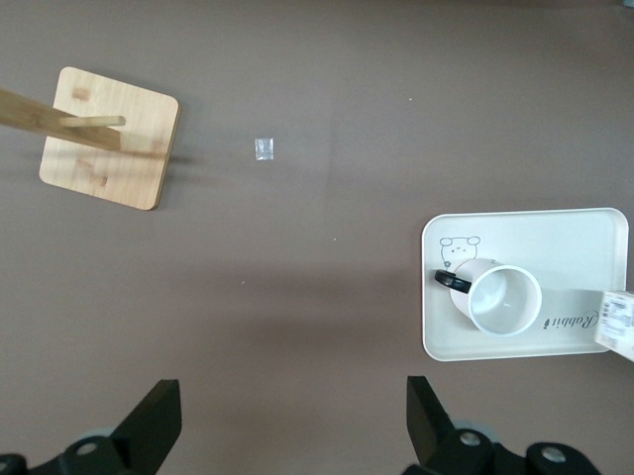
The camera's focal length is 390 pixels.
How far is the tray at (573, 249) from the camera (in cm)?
59.2
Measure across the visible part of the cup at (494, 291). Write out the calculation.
Actual size: about 11.5 cm
Edges: (465, 262), (528, 326)
Apparent size = sqrt((528 - 465)^2 + (326 - 262)^2) = 90 px
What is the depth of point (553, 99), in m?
0.54
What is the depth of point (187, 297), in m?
0.55
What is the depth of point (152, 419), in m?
0.12
